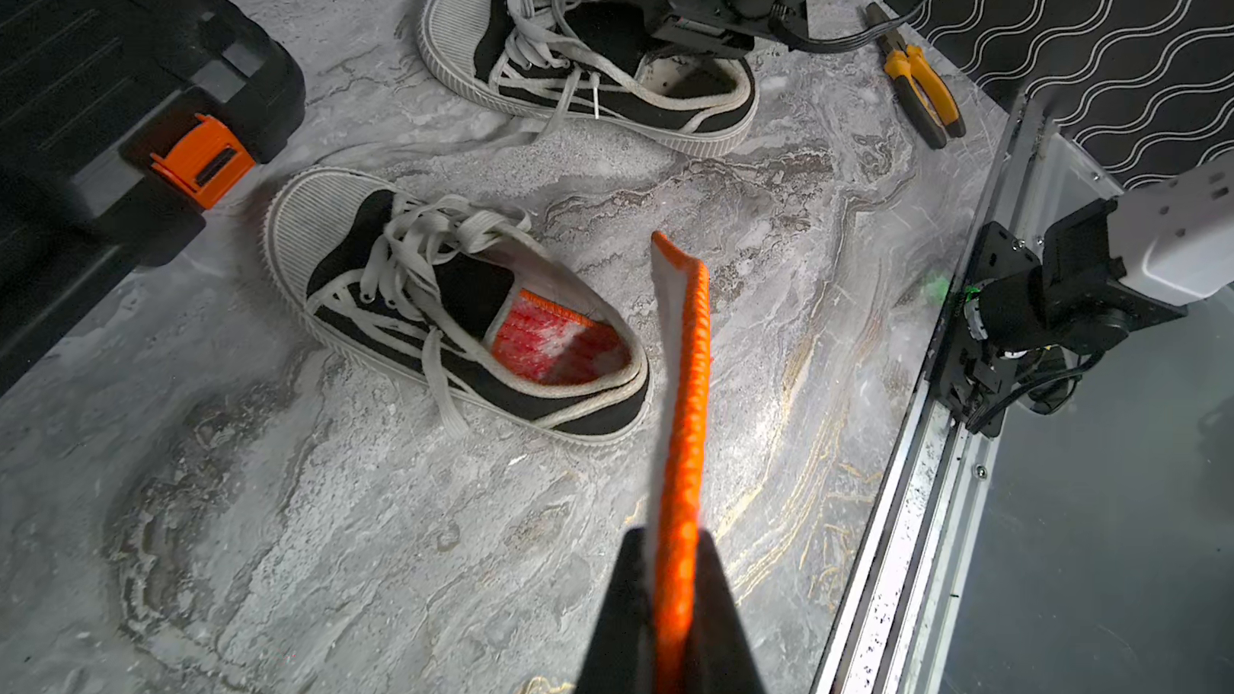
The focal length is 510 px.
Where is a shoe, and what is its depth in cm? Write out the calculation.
Location: (429, 287)
Endpoints: (290, 180), (630, 428)
Apparent span = √((630 − 290)² + (428 − 180)²) = 421 px
Physical span ≈ 23.2 cm
Depth = focal length × physical span ÷ apparent span = 510 × 23.2 ÷ 421 = 28.1 cm
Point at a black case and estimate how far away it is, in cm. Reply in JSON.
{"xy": [99, 49], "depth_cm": 24.1}
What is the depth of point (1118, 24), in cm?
52.0
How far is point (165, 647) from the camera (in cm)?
24.5
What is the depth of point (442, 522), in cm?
29.6
